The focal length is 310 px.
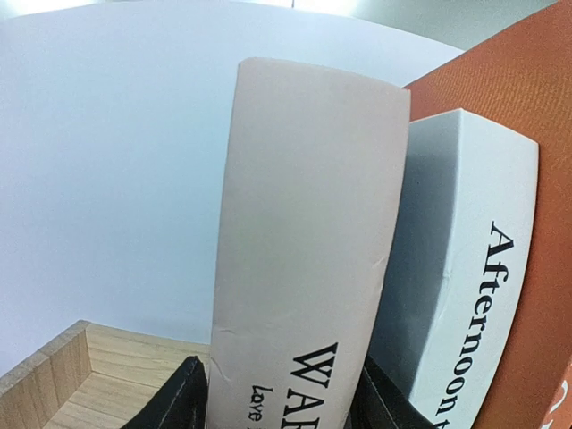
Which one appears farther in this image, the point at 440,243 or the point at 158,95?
the point at 158,95

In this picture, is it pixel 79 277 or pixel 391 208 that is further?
pixel 79 277

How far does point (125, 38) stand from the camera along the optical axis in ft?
1.288

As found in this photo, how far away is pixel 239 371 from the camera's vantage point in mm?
67

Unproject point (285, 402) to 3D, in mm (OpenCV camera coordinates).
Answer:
(1, 47, 67)

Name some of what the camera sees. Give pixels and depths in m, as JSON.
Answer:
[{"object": "pale pink book", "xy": [303, 222], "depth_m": 0.062}]

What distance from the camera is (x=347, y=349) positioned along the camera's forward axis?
6.7 centimetres

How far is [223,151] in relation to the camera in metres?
0.411

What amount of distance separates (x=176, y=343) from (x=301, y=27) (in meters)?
0.454

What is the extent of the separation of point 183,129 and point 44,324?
0.413m

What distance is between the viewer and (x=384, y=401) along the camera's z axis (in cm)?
6.4

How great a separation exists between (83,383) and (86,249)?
247 millimetres

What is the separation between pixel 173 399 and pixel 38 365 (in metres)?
0.177

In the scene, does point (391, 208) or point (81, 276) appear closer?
point (391, 208)

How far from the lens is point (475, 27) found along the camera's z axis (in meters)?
0.483

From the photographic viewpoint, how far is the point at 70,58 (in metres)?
0.384

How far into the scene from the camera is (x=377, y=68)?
42.2 centimetres

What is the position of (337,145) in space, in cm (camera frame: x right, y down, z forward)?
(1.2, -1.4, 6.1)
